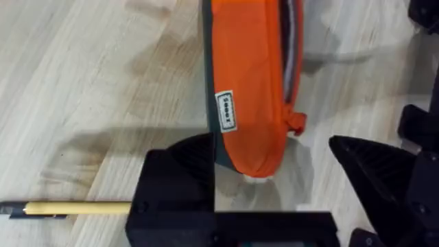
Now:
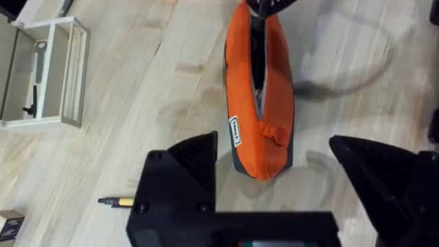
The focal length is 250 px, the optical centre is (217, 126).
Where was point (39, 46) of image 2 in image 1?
out of view
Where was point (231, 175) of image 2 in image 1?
hidden
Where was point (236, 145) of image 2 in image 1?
[224, 130]
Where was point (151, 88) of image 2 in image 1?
[84, 27]
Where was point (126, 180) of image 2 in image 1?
[37, 173]
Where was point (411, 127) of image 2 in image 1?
[386, 121]
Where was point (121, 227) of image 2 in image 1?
[28, 244]
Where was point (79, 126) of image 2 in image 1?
out of view
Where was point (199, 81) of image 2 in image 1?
[164, 32]
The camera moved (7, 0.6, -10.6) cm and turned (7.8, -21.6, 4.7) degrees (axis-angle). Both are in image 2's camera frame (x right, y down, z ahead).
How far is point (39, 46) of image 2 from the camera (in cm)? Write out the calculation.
Match in image 1: out of view, so can't triangulate
Depth ≈ 45.2 cm
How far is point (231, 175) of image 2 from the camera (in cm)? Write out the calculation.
Match in image 1: hidden, so can't triangulate
Depth ≈ 34.9 cm
